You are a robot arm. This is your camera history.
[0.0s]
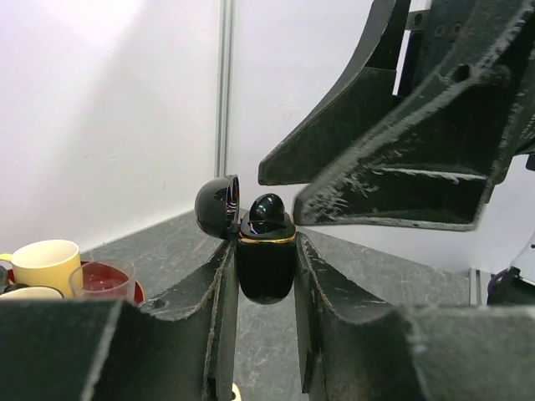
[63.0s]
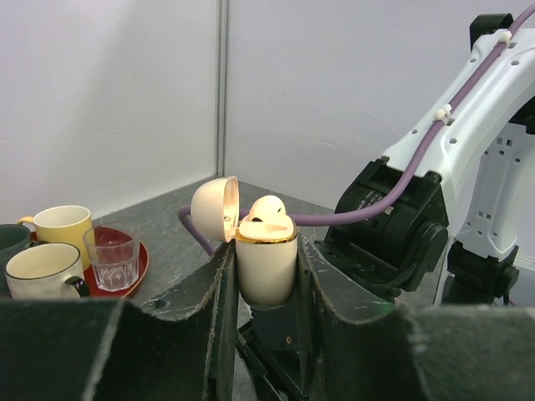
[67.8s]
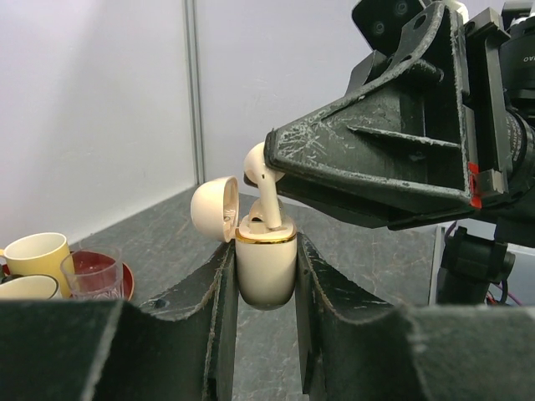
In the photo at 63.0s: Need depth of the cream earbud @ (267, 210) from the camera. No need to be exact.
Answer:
12 centimeters
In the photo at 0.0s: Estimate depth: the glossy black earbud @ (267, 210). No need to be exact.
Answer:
14 centimeters
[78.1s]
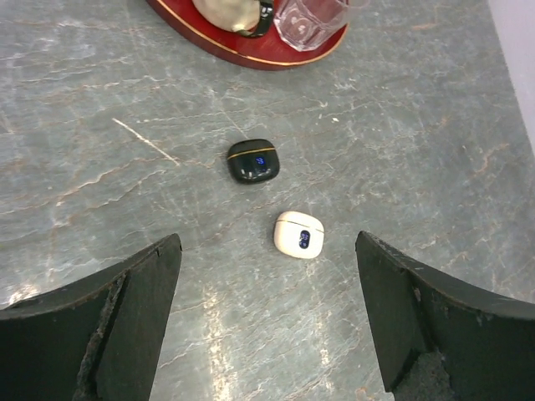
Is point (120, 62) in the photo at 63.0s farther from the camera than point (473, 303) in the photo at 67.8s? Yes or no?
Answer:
yes
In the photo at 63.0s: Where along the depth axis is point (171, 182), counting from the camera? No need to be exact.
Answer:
96 centimeters
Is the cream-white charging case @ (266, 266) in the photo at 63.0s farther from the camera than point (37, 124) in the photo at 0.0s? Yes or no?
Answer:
no
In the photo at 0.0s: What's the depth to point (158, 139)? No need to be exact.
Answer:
81 centimeters
